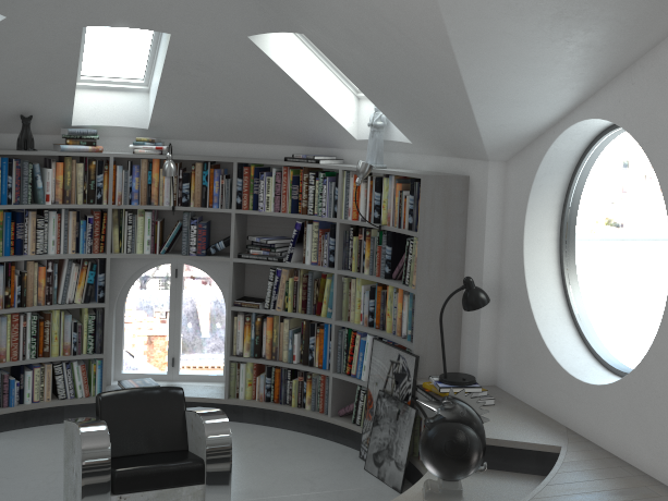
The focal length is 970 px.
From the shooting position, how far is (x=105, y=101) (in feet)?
24.8

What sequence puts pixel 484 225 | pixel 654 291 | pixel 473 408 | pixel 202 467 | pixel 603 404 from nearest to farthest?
1. pixel 473 408
2. pixel 603 404
3. pixel 202 467
4. pixel 484 225
5. pixel 654 291

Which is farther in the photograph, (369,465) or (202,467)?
(369,465)

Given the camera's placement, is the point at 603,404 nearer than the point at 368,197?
Yes

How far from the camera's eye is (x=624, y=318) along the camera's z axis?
881 inches

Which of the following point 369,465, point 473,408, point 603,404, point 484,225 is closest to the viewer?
point 473,408

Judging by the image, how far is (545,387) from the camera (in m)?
5.77

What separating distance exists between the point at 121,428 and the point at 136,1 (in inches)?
106

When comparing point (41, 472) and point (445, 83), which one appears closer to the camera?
point (445, 83)

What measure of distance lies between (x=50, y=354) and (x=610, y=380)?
424 centimetres

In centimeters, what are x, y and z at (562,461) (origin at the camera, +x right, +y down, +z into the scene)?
(117, 108, 498)

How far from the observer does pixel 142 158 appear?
7.79 metres

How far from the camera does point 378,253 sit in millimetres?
6923

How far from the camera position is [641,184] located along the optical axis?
31.3 metres

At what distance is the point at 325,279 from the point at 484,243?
1.54 metres

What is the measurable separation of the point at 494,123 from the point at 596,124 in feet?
1.94

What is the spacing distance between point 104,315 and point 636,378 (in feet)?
14.1

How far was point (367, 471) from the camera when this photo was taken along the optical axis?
6726mm

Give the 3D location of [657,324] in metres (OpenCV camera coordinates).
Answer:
(7.54, 1.72, 22.24)

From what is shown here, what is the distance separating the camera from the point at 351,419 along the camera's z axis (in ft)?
23.9

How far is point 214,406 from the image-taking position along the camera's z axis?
25.4 ft

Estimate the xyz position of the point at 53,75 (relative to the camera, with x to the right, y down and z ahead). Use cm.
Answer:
(-196, -123, 685)

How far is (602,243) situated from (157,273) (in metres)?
15.3
